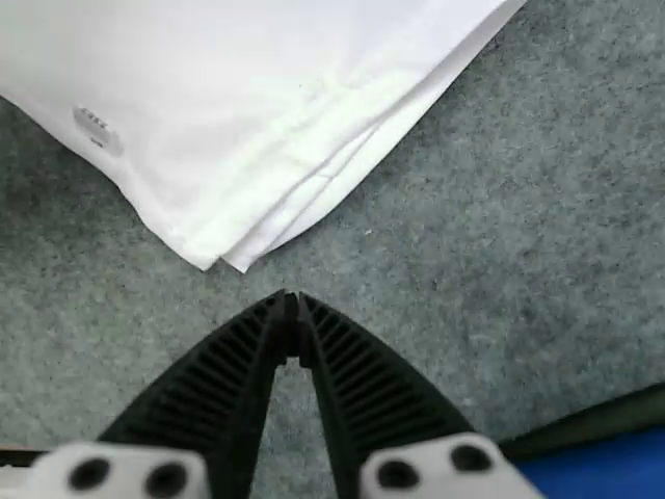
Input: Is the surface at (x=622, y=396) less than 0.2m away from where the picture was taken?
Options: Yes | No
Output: No
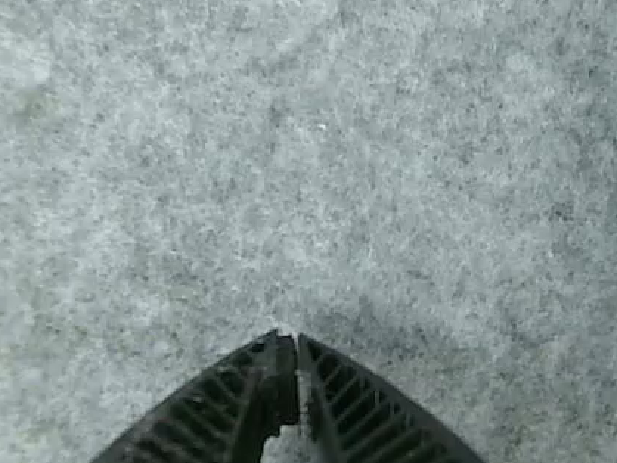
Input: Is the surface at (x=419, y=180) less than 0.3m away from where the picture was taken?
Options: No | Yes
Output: Yes
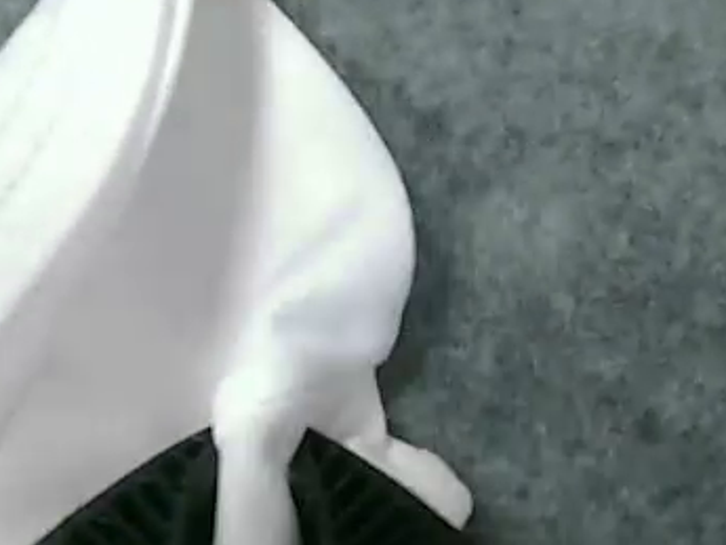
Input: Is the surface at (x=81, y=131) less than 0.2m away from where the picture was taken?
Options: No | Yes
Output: Yes
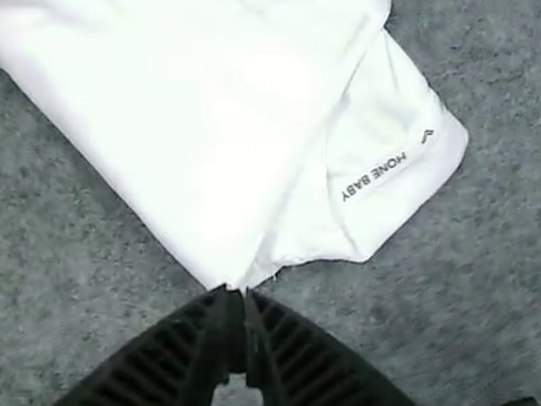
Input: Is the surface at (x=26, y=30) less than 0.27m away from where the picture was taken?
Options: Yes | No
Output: Yes
